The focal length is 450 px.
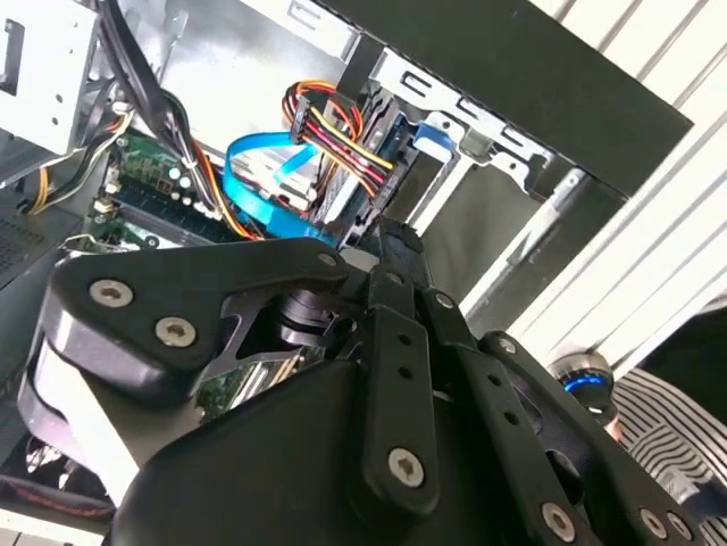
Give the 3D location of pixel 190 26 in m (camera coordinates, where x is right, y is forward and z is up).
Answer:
(-0.117, 0.307, 0.168)

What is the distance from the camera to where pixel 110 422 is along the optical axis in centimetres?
6.3

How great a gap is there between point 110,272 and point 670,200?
436mm

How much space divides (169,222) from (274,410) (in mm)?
301

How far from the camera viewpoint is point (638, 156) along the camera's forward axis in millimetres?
179

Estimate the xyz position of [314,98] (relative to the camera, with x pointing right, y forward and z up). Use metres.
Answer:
(-0.021, 0.197, 0.076)

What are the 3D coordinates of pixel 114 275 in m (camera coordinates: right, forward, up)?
(-0.041, 0.074, -0.001)

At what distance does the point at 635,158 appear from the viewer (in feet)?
0.589

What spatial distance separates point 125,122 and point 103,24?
0.123 m

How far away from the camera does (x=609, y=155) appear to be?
0.179 m

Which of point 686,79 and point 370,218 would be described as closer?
point 370,218

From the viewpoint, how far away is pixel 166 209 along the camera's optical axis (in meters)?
0.341

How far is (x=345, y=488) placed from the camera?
6.4 centimetres

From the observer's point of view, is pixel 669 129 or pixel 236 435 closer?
pixel 236 435

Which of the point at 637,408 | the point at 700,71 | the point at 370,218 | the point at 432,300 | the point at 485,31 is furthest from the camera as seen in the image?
the point at 637,408

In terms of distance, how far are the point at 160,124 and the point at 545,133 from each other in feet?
0.668

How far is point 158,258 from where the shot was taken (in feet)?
0.272

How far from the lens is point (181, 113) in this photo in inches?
10.65

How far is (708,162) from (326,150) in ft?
1.115

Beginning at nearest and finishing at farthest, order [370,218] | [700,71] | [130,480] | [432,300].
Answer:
1. [130,480]
2. [432,300]
3. [370,218]
4. [700,71]

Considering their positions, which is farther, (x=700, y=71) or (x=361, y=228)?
(x=700, y=71)

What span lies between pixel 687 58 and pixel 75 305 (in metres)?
0.414

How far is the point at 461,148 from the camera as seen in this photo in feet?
0.651
